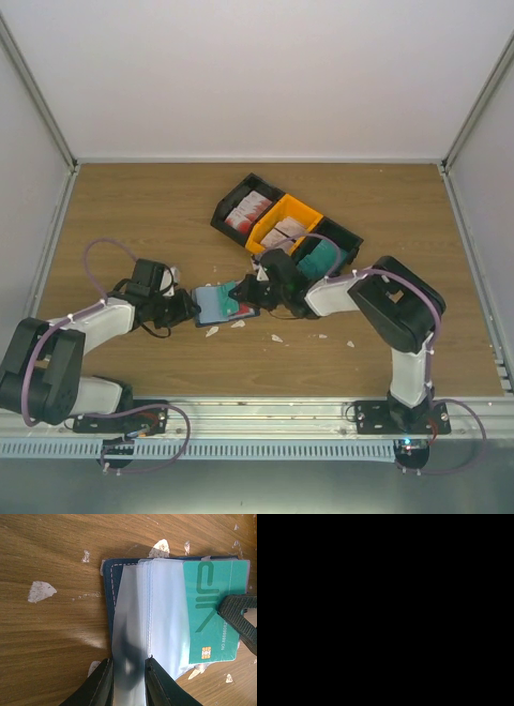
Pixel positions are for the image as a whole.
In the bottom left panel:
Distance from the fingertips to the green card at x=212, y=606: 3.2 inches.
